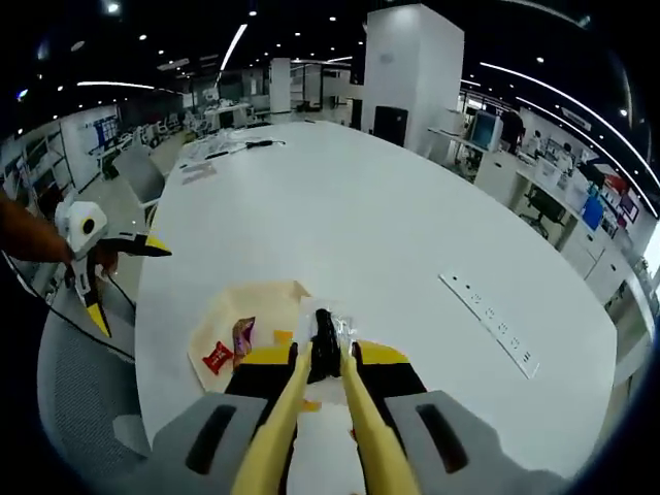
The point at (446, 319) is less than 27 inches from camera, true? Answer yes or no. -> yes
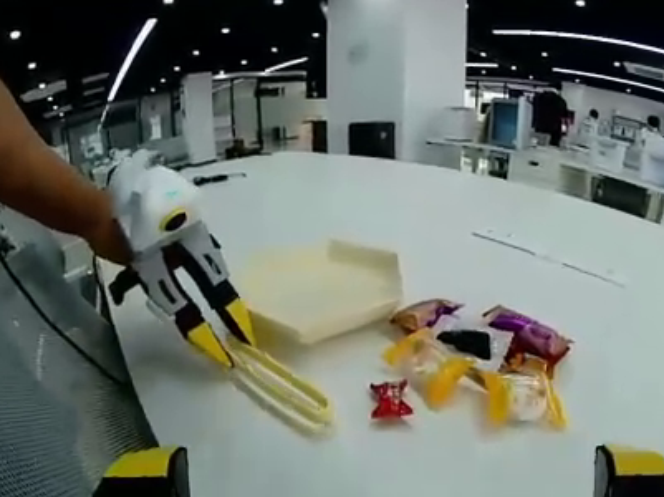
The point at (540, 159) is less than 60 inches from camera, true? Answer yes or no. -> no
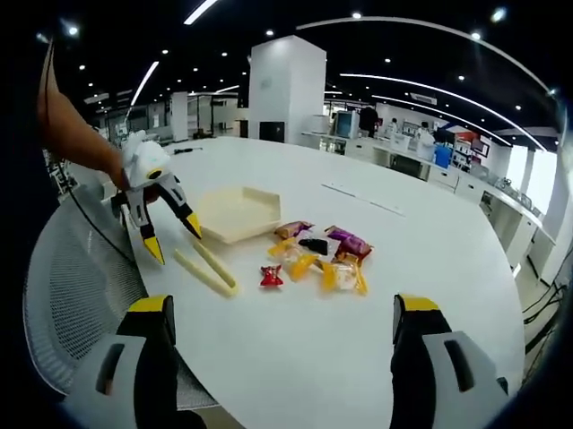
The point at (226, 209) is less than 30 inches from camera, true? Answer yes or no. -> yes
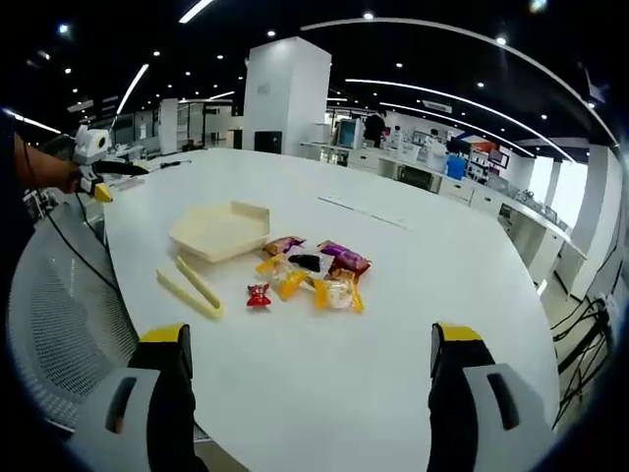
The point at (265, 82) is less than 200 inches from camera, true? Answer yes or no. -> yes
